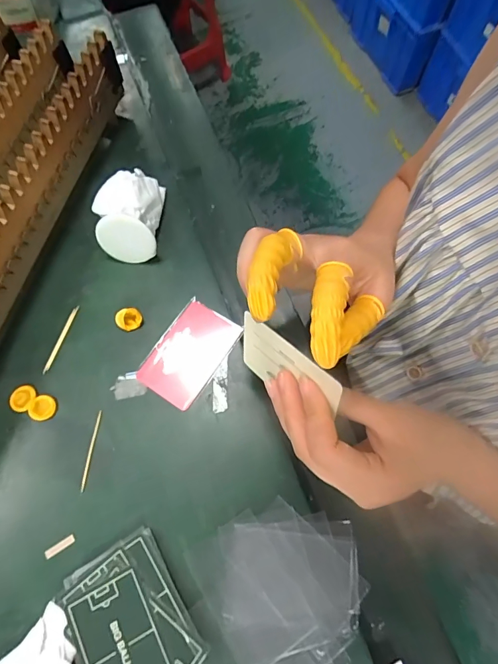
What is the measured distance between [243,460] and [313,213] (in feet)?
3.625

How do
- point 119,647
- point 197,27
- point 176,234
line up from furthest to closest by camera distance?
point 197,27 → point 176,234 → point 119,647

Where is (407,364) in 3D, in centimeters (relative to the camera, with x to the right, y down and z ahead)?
(13.7, 2.9, 34.2)

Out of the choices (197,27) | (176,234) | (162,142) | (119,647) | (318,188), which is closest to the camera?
(119,647)

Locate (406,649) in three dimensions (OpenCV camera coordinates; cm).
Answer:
(10.9, 22.0, 27.3)

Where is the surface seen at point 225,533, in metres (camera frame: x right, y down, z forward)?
(-0.017, 0.149, 0.291)

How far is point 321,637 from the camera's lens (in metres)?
0.269

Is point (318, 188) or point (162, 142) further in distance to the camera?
point (318, 188)

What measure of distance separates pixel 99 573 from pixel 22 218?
0.922 ft

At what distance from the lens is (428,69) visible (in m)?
1.380

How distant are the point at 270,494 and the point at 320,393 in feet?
0.379

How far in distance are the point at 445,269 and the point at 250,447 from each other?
7.75 inches

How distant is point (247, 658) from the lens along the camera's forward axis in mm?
263

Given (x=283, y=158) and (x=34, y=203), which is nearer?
(x=34, y=203)

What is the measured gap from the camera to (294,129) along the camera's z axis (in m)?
1.404

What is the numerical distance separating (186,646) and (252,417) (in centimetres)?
15.9

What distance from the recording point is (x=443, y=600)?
101.0 cm

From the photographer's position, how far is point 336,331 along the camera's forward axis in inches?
8.34

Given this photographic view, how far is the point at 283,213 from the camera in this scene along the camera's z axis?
4.165ft

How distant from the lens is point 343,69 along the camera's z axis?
1489mm

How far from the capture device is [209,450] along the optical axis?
1.026 feet

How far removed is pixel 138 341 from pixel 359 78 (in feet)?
5.158

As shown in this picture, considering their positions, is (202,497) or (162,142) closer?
(202,497)
